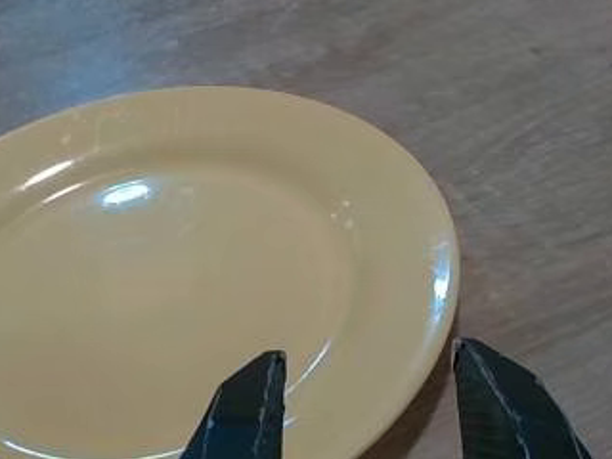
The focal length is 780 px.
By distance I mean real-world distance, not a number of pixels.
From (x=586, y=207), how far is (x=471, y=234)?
0.041 meters

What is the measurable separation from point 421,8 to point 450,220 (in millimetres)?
176

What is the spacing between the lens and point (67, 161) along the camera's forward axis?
29.6cm

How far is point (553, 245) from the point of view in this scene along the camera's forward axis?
0.251m

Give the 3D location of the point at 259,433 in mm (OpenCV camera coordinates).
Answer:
(-5, 22, 82)

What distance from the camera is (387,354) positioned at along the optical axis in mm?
213

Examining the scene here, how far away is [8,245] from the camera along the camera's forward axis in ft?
0.870

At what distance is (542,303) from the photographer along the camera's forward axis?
0.761 feet

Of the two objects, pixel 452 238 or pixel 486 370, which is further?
pixel 452 238

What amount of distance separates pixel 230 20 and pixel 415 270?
0.218m

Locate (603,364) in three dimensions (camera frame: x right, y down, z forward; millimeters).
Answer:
(83, 37, 214)

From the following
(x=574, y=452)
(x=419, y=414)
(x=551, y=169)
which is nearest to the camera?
(x=574, y=452)

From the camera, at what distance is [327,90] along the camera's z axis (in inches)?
13.41

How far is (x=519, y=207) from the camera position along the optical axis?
0.266 m

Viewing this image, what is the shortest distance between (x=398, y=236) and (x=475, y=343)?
148 mm

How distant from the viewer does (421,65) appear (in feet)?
1.140

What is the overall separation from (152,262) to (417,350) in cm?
9.5

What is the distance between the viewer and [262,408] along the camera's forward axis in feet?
0.289

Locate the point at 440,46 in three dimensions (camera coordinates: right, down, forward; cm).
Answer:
(6.1, -8.3, 35.9)

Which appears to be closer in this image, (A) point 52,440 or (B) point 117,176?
(A) point 52,440

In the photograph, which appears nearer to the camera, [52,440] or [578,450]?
[578,450]

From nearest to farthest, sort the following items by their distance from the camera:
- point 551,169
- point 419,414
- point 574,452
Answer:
point 574,452, point 419,414, point 551,169

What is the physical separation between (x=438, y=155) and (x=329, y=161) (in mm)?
43
